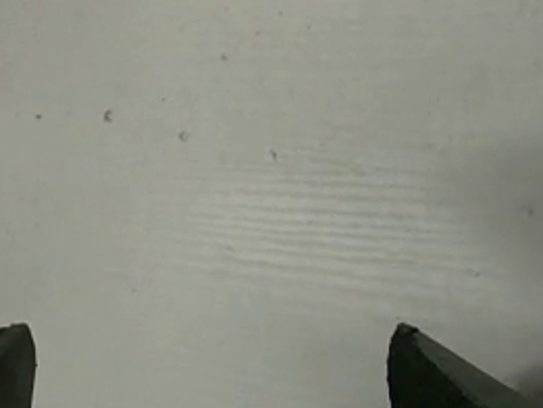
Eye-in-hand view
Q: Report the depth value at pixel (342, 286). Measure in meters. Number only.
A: 0.226
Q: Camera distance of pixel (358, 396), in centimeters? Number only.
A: 22.7
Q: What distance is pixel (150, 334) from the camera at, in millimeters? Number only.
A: 268
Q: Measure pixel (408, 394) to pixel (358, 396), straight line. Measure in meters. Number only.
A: 0.096
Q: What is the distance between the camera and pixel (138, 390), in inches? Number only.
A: 10.8
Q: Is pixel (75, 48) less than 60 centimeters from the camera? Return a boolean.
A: True
